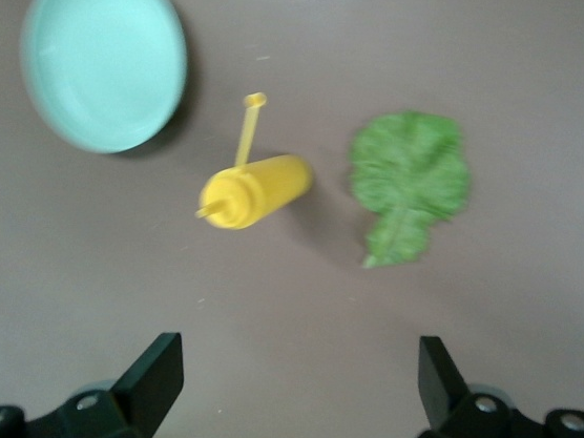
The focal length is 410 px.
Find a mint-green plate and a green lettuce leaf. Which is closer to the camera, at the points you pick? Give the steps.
Mint-green plate: pixel (103, 54), depth ≈ 46.7 cm
Green lettuce leaf: pixel (410, 180), depth ≈ 40.9 cm
Compare the depths: 40.9 < 46.7
Closer: green lettuce leaf
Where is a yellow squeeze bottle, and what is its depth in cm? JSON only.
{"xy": [253, 191], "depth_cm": 30.9}
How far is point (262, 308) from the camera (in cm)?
48.4
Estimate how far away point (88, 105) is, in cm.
48.3
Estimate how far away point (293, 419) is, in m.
0.500
